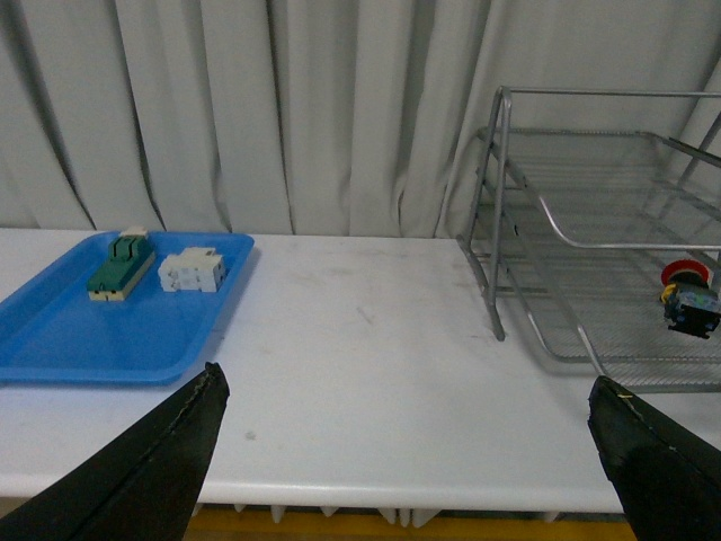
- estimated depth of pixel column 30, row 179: 687 mm
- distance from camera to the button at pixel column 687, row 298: 393 mm
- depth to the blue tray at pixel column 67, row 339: 521 mm
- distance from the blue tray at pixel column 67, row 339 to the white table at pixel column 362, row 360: 346 mm
